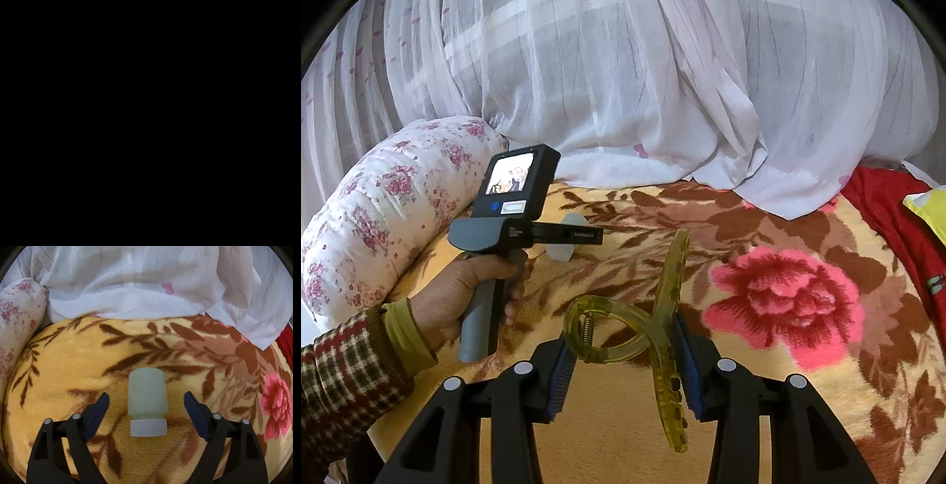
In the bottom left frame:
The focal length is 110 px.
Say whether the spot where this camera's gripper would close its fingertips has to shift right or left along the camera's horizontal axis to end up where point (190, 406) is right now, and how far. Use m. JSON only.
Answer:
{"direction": "right", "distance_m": 0.040}

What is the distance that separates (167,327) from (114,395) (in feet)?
0.531

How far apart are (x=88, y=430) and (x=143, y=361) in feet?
0.412

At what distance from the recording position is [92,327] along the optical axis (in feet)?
0.729

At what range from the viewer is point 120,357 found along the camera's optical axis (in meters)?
0.175

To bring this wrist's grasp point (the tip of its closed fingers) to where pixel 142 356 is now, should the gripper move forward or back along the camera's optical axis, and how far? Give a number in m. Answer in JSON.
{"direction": "forward", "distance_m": 0.047}

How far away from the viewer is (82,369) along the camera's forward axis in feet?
0.526

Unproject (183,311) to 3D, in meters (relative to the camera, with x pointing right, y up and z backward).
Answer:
(0.088, 0.129, -0.239)

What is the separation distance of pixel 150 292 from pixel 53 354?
26.5 cm

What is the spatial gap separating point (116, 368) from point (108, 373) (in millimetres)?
14

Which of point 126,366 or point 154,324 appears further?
point 154,324

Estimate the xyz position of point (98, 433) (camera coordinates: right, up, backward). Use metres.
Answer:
(-0.057, -0.078, -0.104)

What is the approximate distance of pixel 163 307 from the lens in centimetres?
23.5

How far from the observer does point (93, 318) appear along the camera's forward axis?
244mm

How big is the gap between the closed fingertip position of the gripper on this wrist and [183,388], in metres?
0.051

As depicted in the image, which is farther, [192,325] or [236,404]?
[192,325]

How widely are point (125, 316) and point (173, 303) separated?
118 millimetres

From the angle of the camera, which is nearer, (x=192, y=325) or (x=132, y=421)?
(x=132, y=421)

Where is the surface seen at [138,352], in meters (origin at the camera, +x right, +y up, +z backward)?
(-0.014, 0.020, -0.181)

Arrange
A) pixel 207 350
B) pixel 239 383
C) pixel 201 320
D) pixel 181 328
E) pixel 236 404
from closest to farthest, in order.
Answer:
pixel 236 404
pixel 239 383
pixel 207 350
pixel 181 328
pixel 201 320

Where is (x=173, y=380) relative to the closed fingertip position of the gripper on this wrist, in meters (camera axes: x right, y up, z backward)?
(0.037, 0.013, -0.021)

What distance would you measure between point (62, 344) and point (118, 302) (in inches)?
6.35

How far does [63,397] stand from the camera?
0.128 m

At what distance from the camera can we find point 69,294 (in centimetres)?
22.4

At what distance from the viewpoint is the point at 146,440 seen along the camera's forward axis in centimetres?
10.2

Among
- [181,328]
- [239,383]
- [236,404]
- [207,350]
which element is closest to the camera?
[236,404]

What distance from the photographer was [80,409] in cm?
12.0
